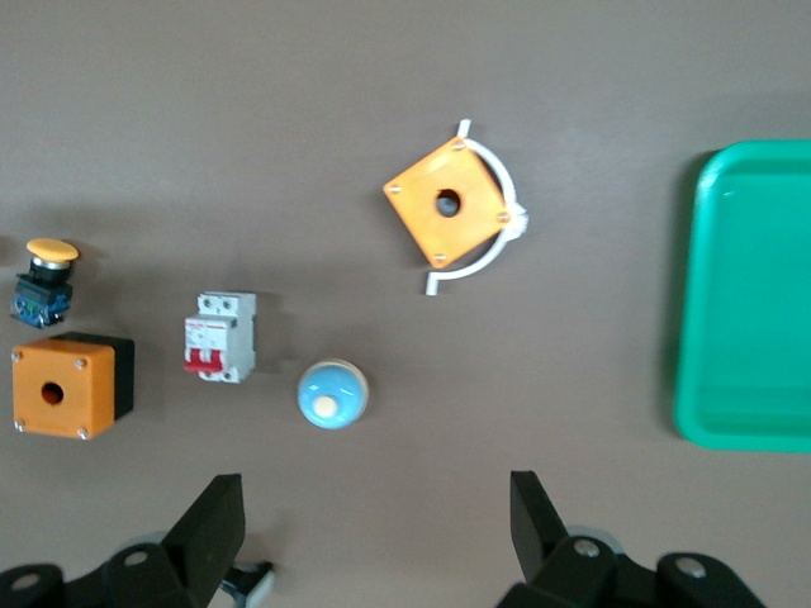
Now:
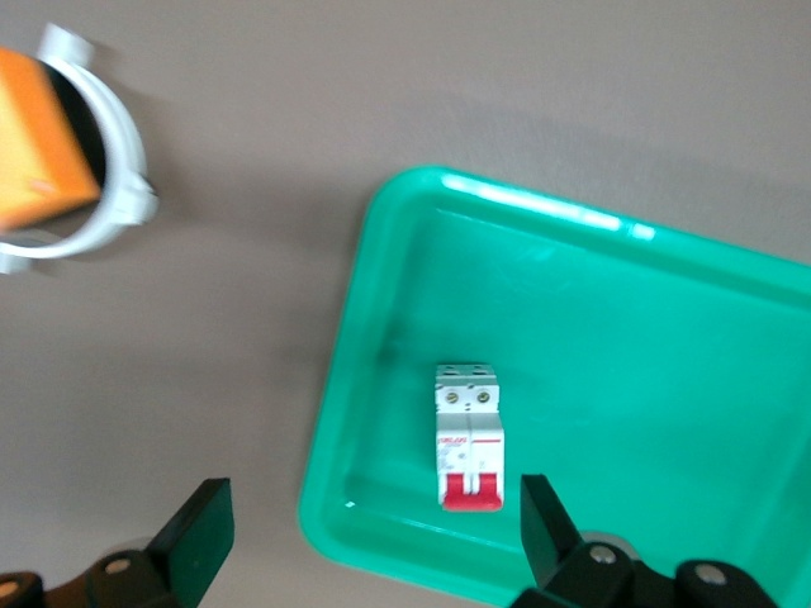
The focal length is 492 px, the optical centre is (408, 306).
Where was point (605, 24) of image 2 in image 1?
out of view
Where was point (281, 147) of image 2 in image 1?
[611, 161]
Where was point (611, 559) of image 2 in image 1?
on the gripper
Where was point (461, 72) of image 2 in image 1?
[730, 79]
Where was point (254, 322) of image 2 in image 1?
[606, 289]
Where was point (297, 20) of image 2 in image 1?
[609, 75]
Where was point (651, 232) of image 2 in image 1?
out of view
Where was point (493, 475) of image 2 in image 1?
out of view
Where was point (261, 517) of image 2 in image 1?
[629, 439]
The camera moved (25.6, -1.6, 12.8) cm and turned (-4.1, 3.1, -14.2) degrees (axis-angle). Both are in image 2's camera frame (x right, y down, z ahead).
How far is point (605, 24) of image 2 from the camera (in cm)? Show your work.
Match in image 1: out of view, so can't triangulate
Depth ≈ 26.6 cm
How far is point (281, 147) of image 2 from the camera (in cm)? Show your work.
Match in image 1: (611, 161)
Lens distortion: small
Corrected for the turn = (611, 161) rotated by (4.1, -3.1, 14.2) degrees = (618, 177)
Shift in x = 618 − 281 = 337 px
Pixels from centre = 618 − 408 = 210 px
Depth = (focal length × move right − pixels from centre × move ahead) ÷ shift = (492 × 25.6 − 210 × 12.8) ÷ 337 = (12595.2 − 2688) ÷ 337 = 9907.2 ÷ 337 = 29.4 cm
